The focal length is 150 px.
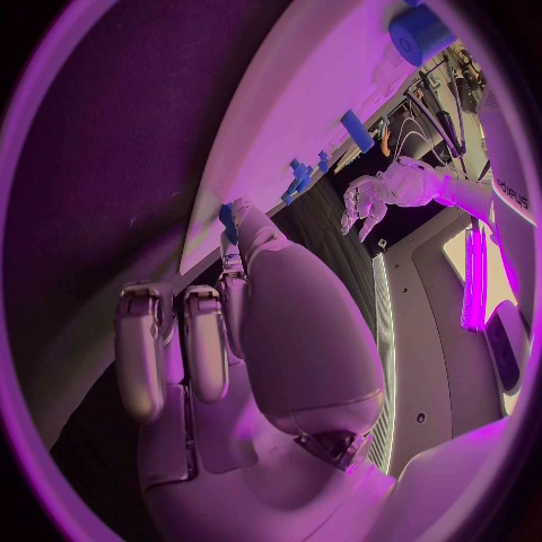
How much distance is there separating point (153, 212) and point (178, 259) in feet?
0.261

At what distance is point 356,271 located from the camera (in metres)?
1.650

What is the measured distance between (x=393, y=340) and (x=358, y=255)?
1.049 meters

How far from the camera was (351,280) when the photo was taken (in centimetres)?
146.2

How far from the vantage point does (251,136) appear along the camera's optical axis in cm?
6.3

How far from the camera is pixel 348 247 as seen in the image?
1722 mm

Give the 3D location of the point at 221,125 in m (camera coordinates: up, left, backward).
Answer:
(0.058, 0.022, -0.061)

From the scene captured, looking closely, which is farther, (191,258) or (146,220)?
(191,258)

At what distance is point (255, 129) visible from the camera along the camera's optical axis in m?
0.060

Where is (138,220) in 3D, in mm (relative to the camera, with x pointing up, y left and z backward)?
(22, 70, -63)

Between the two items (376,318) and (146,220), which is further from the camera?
(376,318)

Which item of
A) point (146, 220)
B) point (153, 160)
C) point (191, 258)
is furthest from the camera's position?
point (191, 258)

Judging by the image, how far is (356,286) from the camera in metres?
1.497

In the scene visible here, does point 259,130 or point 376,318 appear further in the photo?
point 376,318

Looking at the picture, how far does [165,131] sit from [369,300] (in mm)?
2167

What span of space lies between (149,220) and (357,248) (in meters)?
2.415

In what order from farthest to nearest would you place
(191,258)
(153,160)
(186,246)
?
(191,258) > (186,246) > (153,160)

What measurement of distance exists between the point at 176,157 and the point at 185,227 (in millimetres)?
60

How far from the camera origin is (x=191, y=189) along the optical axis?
0.084 meters

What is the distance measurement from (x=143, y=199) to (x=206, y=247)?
119 mm

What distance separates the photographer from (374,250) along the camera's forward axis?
2496mm

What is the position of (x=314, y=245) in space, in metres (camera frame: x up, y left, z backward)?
(0.155, -0.368, -1.139)

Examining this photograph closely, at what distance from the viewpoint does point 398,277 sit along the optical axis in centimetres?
175.6
